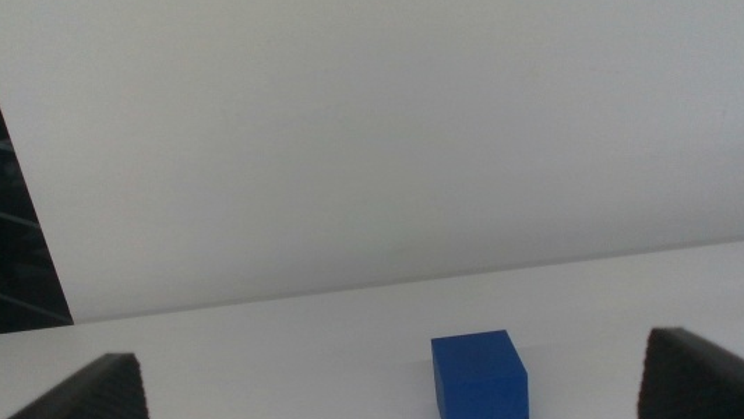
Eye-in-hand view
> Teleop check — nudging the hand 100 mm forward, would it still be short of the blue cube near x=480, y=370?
Yes.
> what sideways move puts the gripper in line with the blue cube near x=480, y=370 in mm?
right 63
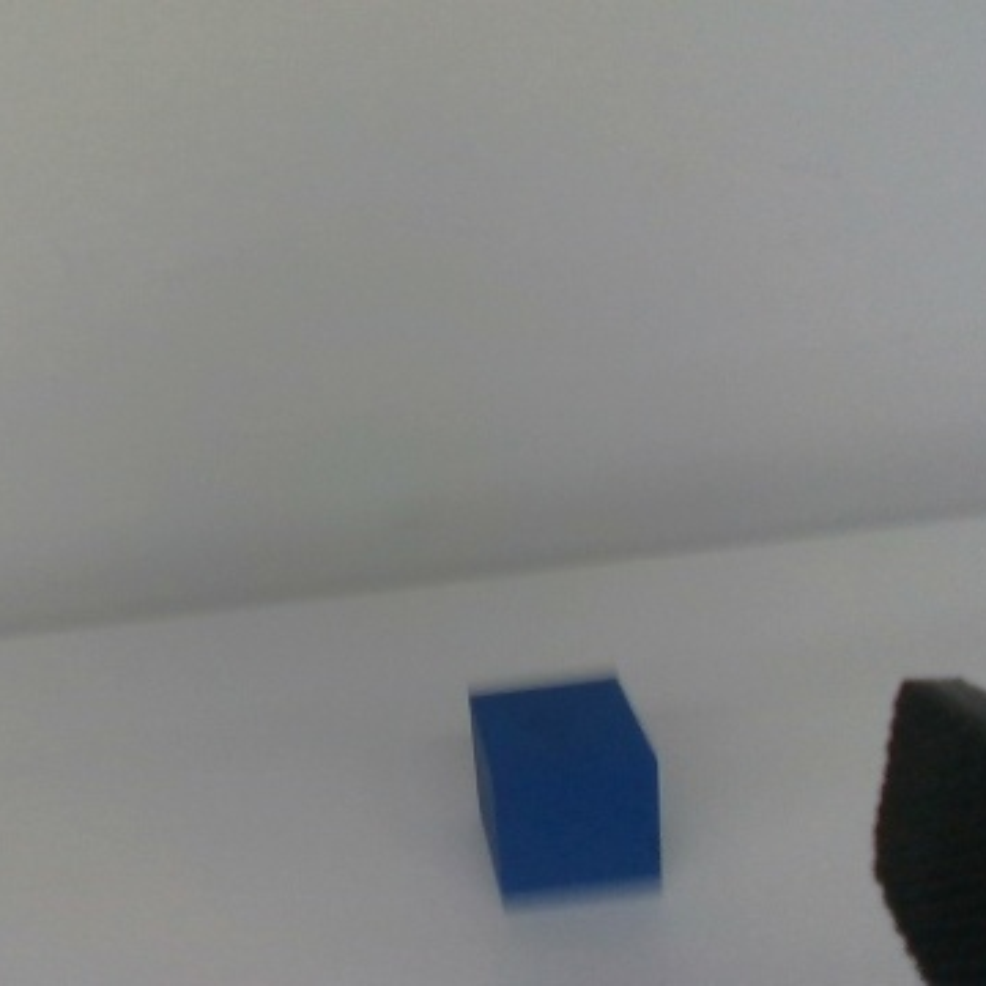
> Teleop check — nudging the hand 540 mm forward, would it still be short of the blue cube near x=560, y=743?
No.
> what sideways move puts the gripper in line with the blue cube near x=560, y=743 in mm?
right 62
